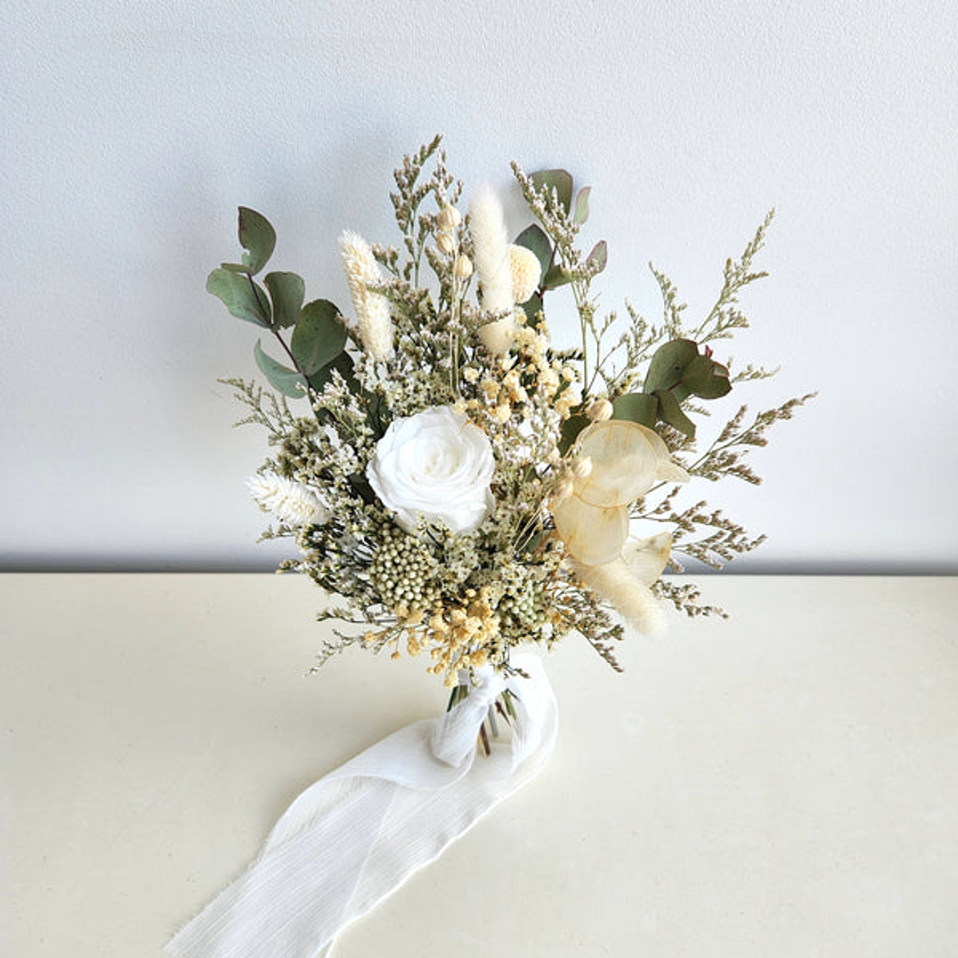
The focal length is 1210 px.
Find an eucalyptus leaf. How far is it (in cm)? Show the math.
Position in the image: (318, 336)
Opposite edges: (308, 376), (326, 300)
Span in pixels = sqrt((326 - 308)^2 + (376 - 300)^2) = 78 px
Actual span ≈ 3.5 cm
Distance = focal length * actual span / span in pixels = 1210 * 3.5 / 78 = 54.3 cm
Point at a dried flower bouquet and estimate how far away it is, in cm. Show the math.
Position in the image: (490, 430)
Opposite edges: (213, 277), (725, 559)
Span in pixels = sqrt((725 - 213)^2 + (559 - 277)^2) = 585 px
Actual span ≈ 25.0 cm
Distance = focal length * actual span / span in pixels = 1210 * 25.0 / 585 = 51.7 cm
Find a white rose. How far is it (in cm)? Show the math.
Position in the image: (435, 470)
Opposite edges: (383, 436), (490, 508)
Span in pixels = sqrt((490 - 383)^2 + (508 - 436)^2) = 129 px
Actual span ≈ 5.2 cm
Distance = focal length * actual span / span in pixels = 1210 * 5.2 / 129 = 48.8 cm
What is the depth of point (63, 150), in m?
0.563
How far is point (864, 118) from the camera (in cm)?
56.1
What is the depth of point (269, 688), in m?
0.664
